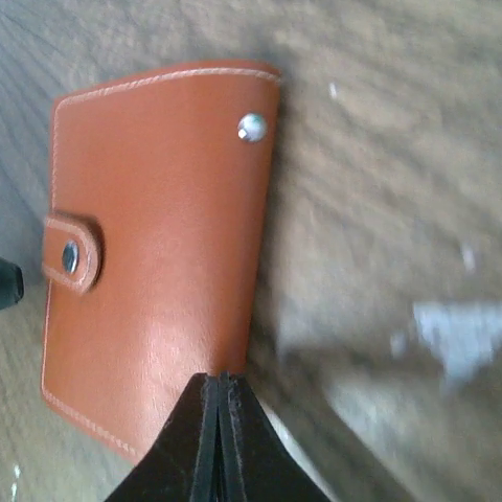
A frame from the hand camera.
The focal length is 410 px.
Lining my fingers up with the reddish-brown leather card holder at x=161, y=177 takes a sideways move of 1.5 cm to the left.
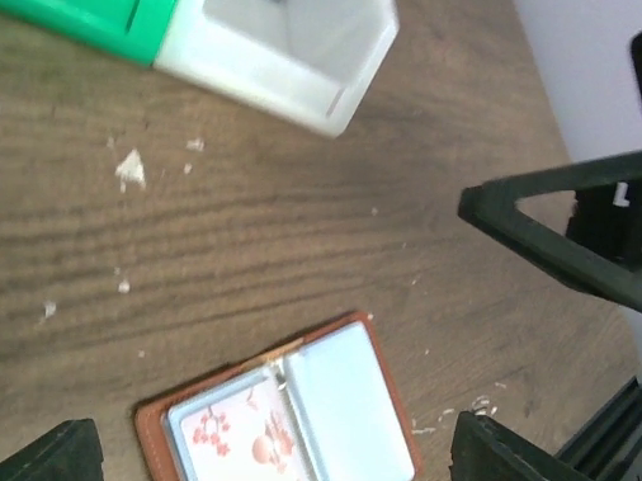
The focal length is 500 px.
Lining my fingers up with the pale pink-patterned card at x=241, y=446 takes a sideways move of 1.5 cm to the left.
